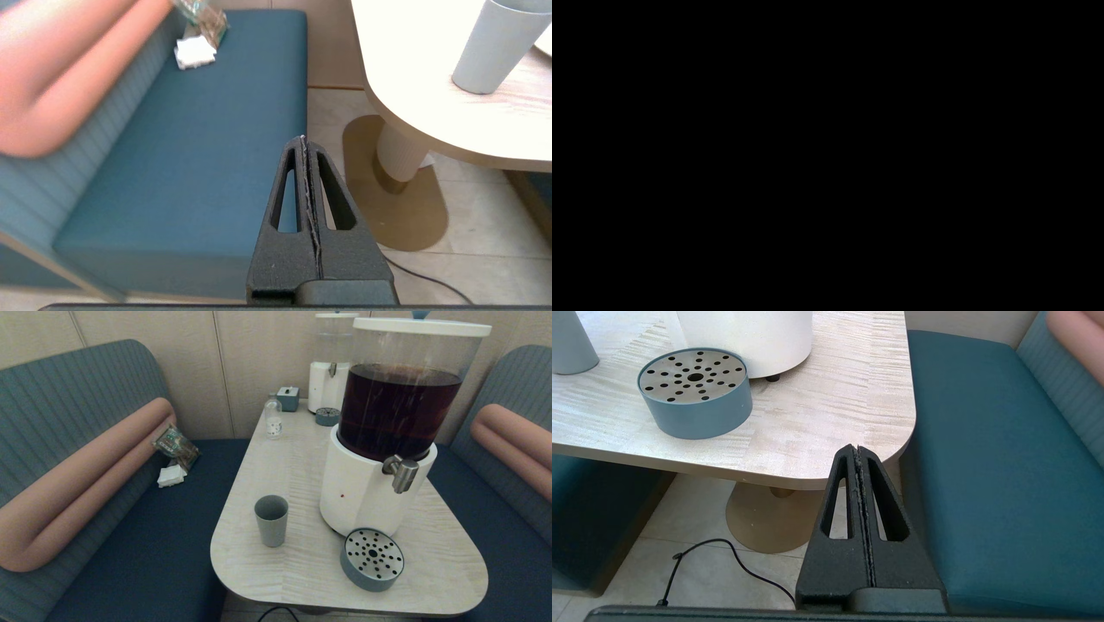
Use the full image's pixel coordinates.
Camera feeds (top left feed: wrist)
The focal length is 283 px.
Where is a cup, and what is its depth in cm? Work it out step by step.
Location: (491, 47)
Edge pixels: (477, 20), (522, 57)
Size in pixels = √((522 − 477)² + (57 − 20)²) = 58 px
True size ≈ 7.3 cm
Distance = focal length × true size ÷ size in pixels = 283 × 7.3 ÷ 58 = 35.6 cm
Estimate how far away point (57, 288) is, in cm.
87.2
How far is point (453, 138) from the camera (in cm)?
34.6
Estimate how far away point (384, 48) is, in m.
0.492
